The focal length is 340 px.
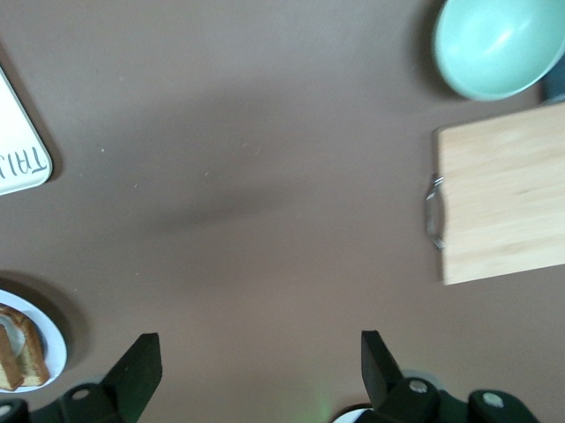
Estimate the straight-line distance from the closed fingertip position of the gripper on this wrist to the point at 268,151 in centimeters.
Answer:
30.9

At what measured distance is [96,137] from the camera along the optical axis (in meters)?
0.432

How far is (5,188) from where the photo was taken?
0.456 m

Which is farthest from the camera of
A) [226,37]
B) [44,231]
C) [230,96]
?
[44,231]

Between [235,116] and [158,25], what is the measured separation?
0.130 m

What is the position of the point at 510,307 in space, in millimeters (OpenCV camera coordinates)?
(362, 153, 542)

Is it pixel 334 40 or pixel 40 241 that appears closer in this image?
pixel 334 40

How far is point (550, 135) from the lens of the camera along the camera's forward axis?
423mm

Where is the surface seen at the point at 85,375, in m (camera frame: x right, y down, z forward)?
(-0.355, 0.291, 0.603)

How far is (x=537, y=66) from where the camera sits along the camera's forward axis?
14.18 inches

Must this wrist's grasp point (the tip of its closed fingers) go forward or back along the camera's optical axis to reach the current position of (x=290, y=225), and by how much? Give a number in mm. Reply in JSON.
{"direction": "forward", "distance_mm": 319}

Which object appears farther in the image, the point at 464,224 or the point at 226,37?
the point at 464,224

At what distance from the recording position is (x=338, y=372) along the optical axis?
60.0 cm

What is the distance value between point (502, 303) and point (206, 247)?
0.473m

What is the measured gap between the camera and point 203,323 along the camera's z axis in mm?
554

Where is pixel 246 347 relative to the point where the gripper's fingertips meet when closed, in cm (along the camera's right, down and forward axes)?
(-5.3, 16.9, 41.2)

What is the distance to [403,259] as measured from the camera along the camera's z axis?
0.506 m

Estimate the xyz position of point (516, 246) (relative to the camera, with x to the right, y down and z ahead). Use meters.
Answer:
(0.334, 0.048, 0.487)

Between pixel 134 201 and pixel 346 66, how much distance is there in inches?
12.85

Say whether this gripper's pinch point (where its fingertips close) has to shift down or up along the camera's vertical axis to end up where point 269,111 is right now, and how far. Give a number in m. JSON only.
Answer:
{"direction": "up", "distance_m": 0.185}

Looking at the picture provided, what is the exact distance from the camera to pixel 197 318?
550mm

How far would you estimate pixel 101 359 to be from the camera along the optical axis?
1.927 ft

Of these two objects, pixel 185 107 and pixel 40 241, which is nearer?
pixel 185 107

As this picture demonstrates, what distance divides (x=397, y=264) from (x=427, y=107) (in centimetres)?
22.8

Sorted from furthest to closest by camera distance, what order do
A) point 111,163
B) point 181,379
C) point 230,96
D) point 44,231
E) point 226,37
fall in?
1. point 181,379
2. point 44,231
3. point 111,163
4. point 230,96
5. point 226,37

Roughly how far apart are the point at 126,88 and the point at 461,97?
1.334 feet

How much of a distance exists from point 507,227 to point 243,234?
0.371 metres
